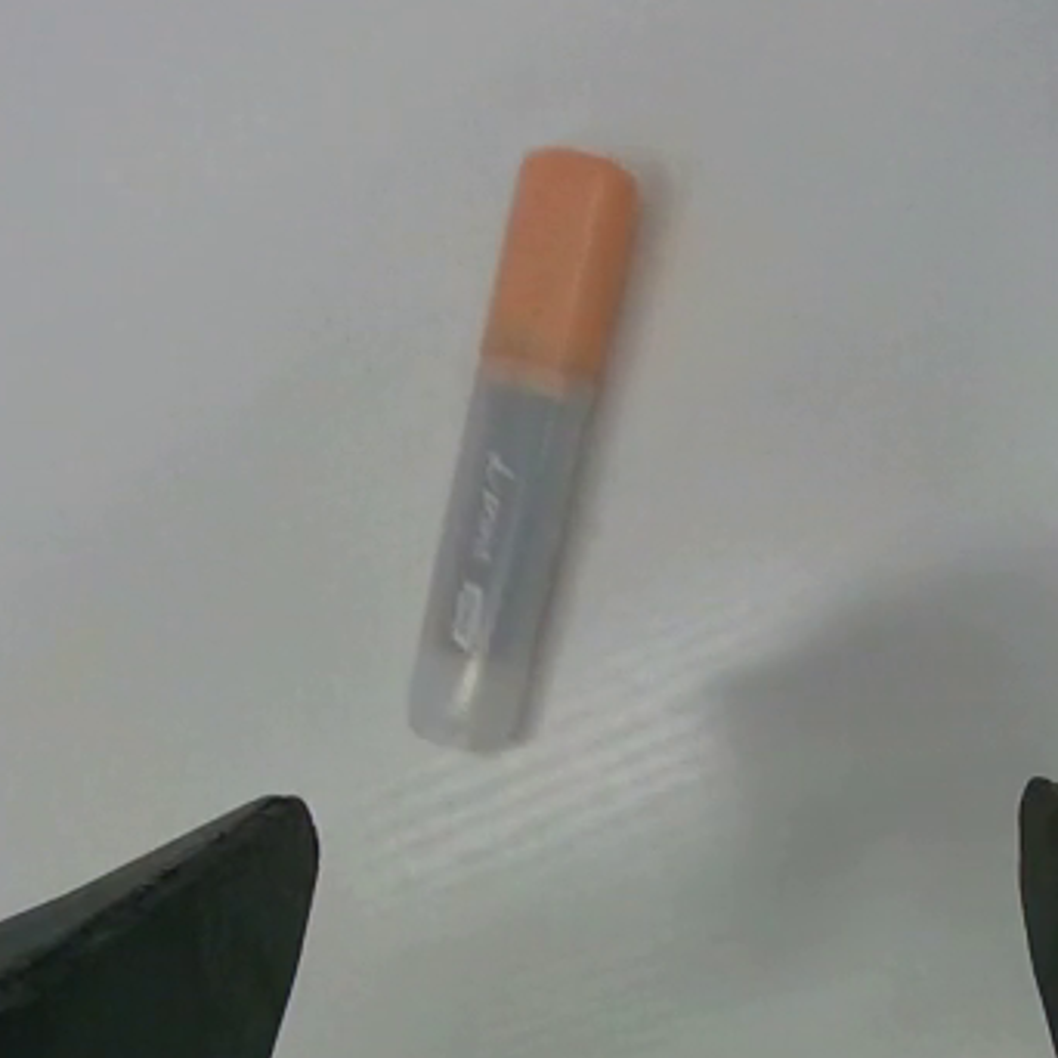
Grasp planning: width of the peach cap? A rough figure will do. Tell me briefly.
1 inch
